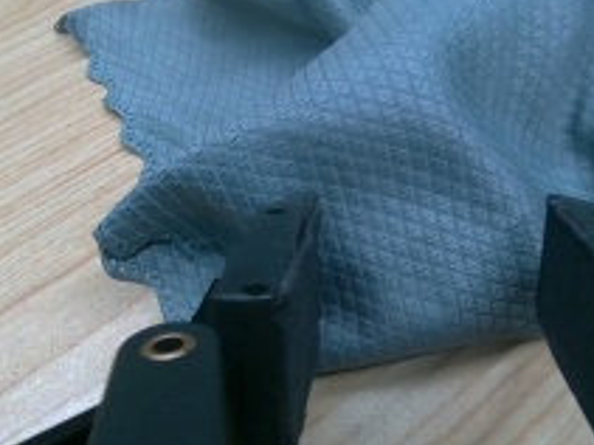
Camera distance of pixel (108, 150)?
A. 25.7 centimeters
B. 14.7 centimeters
B.

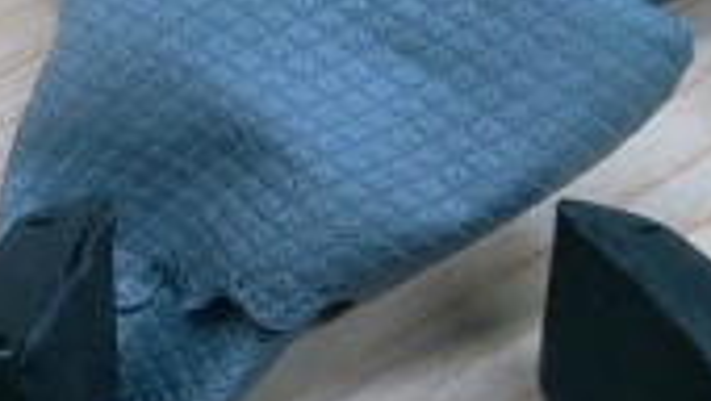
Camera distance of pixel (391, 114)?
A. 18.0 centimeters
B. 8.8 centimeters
B.

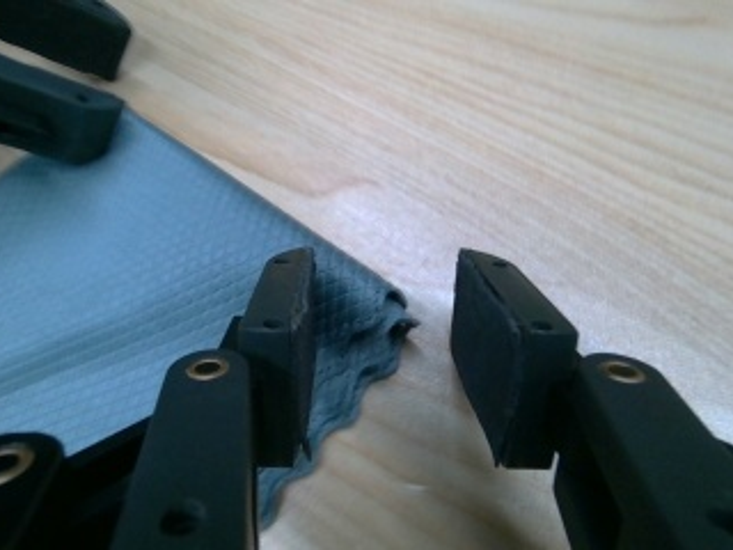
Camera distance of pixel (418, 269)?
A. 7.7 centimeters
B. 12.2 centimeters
B.

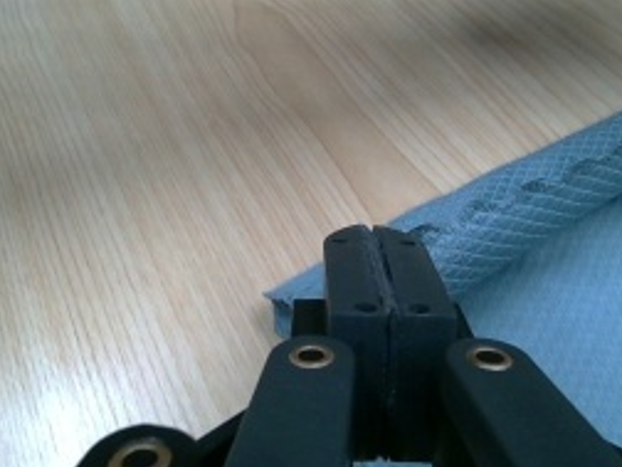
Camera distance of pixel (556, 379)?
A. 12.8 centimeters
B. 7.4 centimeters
A.

